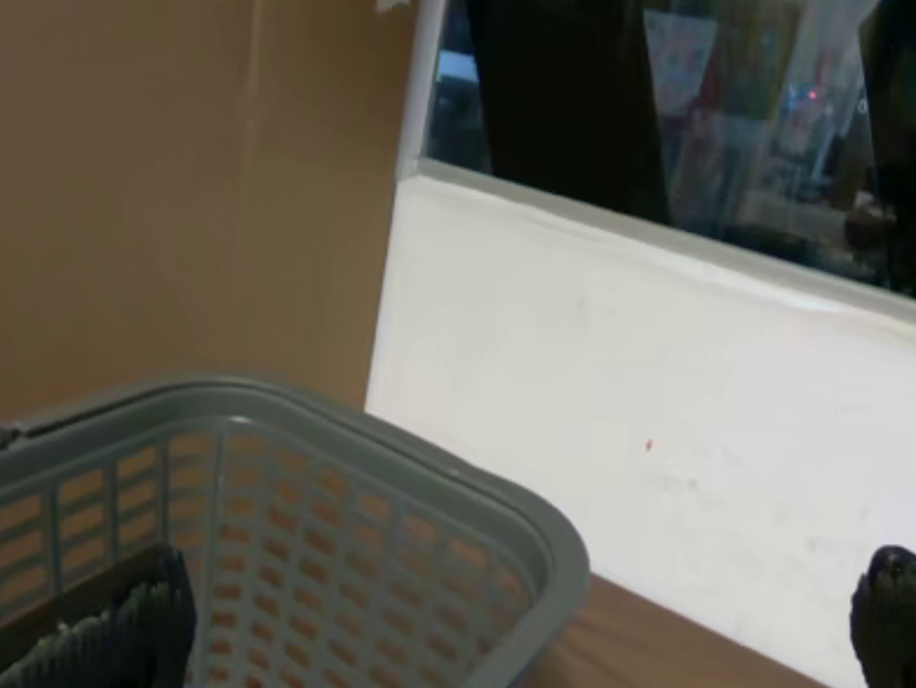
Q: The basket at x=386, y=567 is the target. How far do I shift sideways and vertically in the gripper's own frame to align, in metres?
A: 0.083 m left; 0.275 m down
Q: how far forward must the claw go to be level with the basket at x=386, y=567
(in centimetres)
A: 28.6 cm
